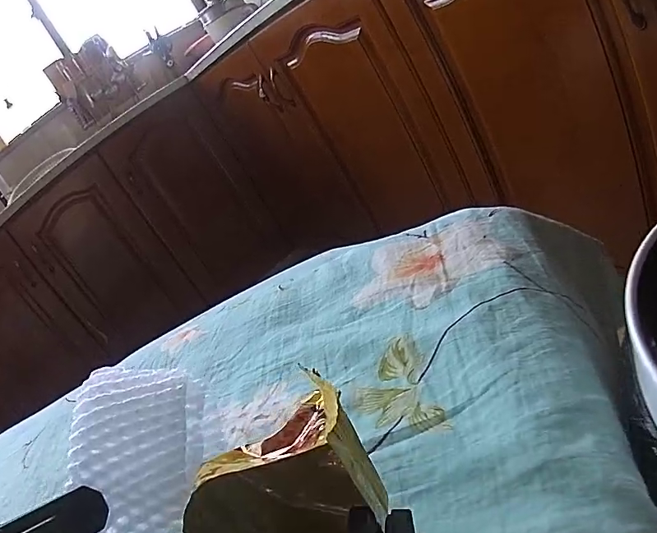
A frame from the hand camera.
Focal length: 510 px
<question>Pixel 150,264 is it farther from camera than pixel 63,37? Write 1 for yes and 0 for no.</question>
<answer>0</answer>
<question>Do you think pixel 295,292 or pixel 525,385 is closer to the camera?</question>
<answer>pixel 525,385</answer>
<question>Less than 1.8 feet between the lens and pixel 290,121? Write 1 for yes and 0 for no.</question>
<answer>0</answer>
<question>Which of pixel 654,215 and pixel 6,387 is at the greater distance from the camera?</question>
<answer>pixel 6,387</answer>
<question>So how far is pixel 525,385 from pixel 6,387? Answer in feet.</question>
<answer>5.2</answer>
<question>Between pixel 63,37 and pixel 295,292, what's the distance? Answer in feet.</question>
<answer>6.8</answer>
